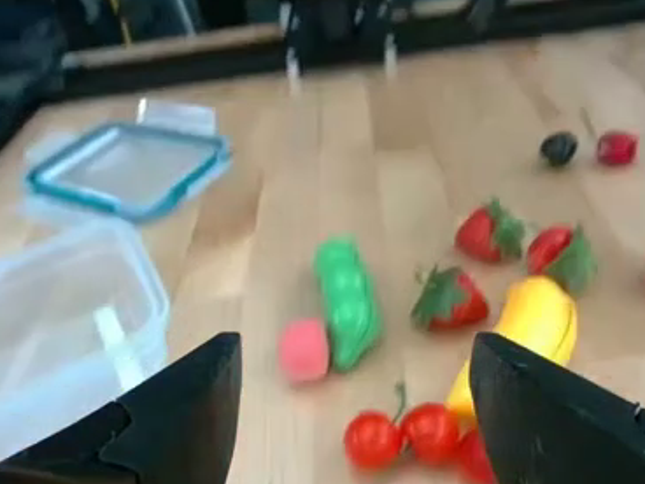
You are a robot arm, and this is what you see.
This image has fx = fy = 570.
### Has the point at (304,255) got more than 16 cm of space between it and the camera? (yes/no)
yes

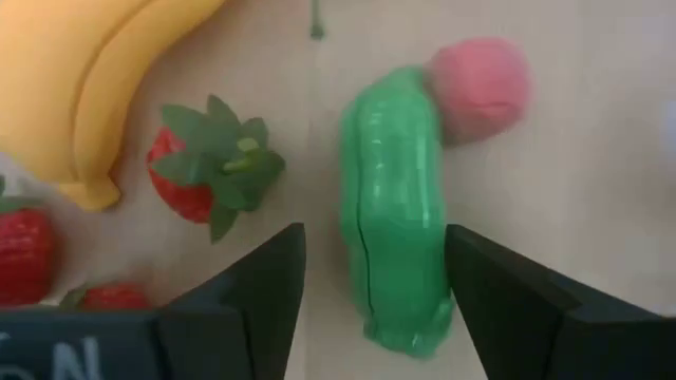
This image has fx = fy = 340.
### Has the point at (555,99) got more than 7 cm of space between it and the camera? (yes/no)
yes

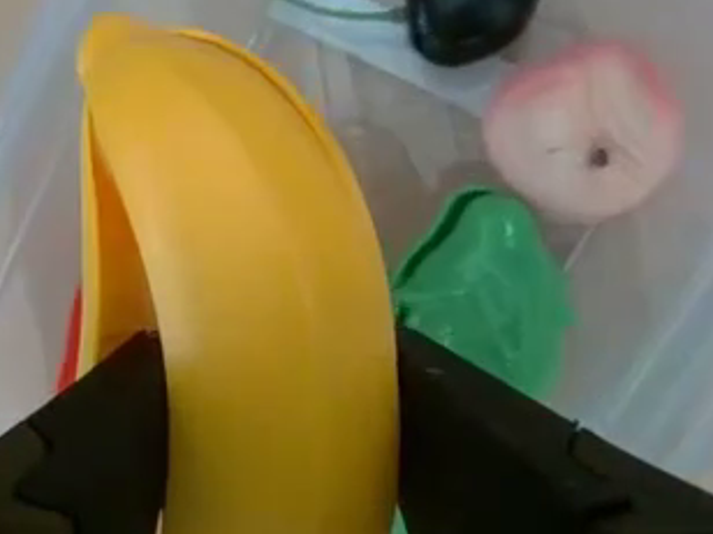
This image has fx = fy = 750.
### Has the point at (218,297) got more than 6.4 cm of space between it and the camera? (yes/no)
yes

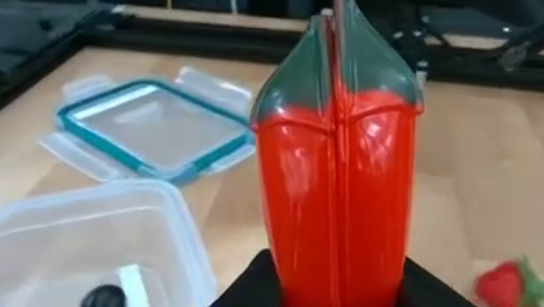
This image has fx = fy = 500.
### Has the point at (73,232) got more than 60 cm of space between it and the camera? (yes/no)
no

